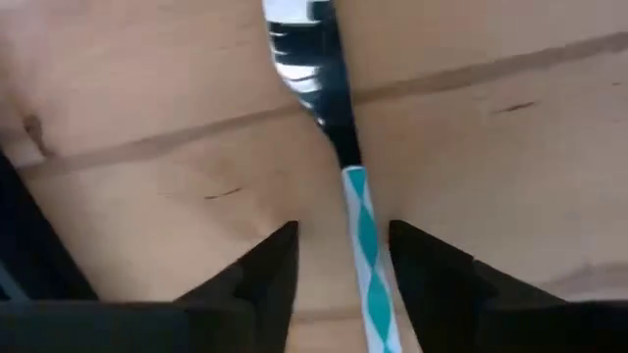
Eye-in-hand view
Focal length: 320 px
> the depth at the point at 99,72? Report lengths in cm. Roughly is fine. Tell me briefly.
The point at 99,72 lies at roughly 9 centimeters from the camera.
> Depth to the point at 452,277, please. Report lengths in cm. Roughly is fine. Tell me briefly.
Looking through the camera, the point at 452,277 is about 7 centimeters away.
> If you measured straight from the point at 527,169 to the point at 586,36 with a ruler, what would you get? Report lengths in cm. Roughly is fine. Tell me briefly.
The estimated distance from the point at 586,36 to the point at 527,169 is 4 centimeters.
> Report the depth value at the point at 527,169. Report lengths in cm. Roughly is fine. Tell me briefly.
Looking through the camera, the point at 527,169 is about 9 centimeters away.
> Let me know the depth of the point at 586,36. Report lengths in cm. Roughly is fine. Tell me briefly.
The distance between the lens and the point at 586,36 is 8 centimeters.
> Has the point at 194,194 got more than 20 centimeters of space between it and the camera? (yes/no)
No
